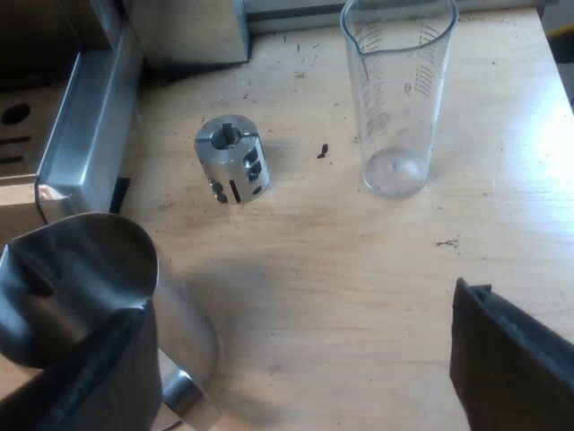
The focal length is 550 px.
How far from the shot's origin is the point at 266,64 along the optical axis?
438mm

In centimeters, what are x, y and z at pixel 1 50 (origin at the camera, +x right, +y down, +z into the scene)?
(-19.9, -11.8, 37.4)

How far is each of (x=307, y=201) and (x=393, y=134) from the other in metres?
0.080

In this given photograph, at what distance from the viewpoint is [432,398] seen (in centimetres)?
27.1

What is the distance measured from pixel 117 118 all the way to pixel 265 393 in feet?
0.677

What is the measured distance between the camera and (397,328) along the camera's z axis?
295 mm

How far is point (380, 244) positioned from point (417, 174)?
0.049 meters

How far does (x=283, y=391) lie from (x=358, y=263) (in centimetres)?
8.6

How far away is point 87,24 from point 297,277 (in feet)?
0.709

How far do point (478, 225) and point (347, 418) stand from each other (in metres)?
0.137

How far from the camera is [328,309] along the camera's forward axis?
307mm

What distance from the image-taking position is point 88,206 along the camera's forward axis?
32.3 centimetres

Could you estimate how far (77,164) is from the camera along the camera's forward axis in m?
0.322

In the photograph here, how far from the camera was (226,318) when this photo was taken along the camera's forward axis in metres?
0.312

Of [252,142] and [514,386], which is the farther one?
[252,142]

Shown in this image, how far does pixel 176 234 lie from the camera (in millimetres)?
351

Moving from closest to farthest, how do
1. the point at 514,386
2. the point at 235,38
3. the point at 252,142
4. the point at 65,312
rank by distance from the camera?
the point at 514,386 < the point at 65,312 < the point at 252,142 < the point at 235,38

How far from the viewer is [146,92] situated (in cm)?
43.8

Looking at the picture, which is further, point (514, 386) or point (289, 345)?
point (289, 345)

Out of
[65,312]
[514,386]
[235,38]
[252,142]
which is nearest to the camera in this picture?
[514,386]

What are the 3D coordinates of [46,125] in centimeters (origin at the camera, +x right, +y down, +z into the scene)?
(-15.2, -6.1, 33.7)

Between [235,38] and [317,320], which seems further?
[235,38]

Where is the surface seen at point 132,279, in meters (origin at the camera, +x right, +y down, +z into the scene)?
(-0.082, 0.027, 0.276)
